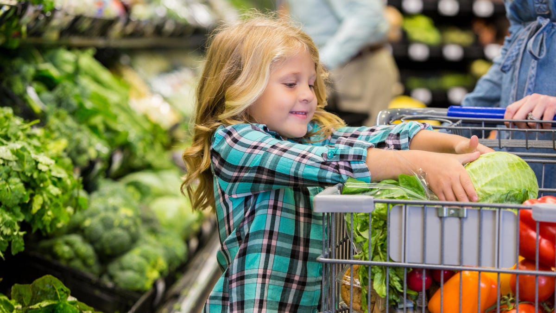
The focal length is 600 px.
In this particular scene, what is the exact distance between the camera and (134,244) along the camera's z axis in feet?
9.47

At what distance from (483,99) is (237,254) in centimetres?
132

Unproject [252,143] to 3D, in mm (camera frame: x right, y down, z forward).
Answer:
(-65, -31, 1507)

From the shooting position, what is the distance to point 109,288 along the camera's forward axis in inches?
92.4

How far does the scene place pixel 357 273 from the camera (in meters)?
1.34

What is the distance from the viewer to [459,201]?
127 centimetres

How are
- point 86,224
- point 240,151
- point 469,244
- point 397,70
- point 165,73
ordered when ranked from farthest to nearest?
point 397,70, point 165,73, point 86,224, point 240,151, point 469,244

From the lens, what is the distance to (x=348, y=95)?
14.5 feet

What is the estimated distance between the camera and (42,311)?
173cm

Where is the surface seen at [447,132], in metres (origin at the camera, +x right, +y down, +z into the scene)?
(0.57, -0.08, 2.03)

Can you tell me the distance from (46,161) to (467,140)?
1.28 m

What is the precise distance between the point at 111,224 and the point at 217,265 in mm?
715

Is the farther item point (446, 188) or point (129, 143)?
point (129, 143)

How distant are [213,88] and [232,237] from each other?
17.4 inches

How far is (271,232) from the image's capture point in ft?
5.13

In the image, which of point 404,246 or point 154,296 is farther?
point 154,296

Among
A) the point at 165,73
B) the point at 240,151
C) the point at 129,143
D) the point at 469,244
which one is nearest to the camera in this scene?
the point at 469,244

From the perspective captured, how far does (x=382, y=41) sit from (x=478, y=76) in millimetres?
2813

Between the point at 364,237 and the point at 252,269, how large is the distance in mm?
395

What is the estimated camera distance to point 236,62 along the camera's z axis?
1.72 meters

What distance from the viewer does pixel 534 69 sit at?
2.08 m

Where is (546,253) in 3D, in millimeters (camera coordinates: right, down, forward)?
(525, 190, 1175)

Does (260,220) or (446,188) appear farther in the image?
(260,220)
